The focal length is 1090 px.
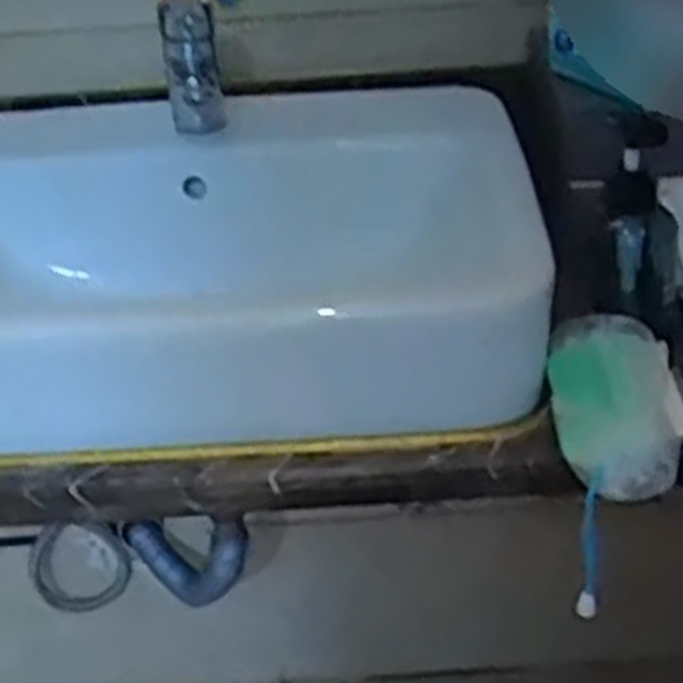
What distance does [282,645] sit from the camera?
4.696 feet

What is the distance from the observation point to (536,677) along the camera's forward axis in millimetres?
1370

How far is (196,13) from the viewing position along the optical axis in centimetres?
90.0

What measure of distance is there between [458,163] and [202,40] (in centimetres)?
25.6

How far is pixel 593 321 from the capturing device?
69.9 cm

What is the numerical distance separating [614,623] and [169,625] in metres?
0.57

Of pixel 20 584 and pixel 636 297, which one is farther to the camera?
pixel 20 584

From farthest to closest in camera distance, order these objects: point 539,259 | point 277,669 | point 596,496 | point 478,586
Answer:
1. point 277,669
2. point 478,586
3. point 539,259
4. point 596,496

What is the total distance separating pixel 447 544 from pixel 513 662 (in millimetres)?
218

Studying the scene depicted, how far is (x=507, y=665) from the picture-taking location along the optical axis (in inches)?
54.24

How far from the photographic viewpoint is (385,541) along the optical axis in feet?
4.24

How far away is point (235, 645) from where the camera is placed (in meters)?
1.45

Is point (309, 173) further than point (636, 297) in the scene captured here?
Yes

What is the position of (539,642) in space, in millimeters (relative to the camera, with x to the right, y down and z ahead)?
(245, 371, 1351)

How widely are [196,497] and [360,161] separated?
0.28m

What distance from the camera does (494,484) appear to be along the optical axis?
680mm

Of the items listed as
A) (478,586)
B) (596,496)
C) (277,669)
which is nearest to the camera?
(596,496)

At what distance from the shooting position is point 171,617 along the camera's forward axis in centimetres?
144.0

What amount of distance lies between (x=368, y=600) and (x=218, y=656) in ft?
0.79

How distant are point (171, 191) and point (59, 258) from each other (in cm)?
11.8

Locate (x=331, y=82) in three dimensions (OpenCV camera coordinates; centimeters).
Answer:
(-1.0, -25.5, 107.0)

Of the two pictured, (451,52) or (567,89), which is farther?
(451,52)

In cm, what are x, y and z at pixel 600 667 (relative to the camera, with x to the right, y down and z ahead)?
(32.1, 40.3, 134.9)
